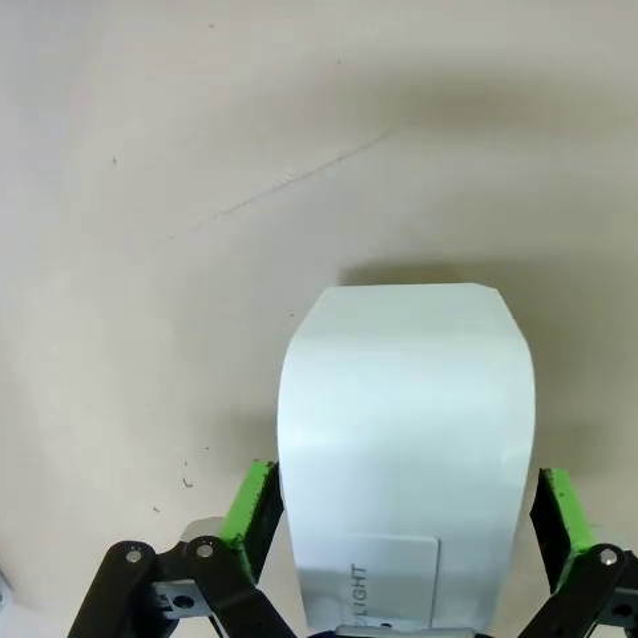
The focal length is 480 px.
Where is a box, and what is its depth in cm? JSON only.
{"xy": [406, 399], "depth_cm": 8.3}
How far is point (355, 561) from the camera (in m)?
0.090
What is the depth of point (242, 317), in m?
0.151
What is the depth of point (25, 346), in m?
0.159
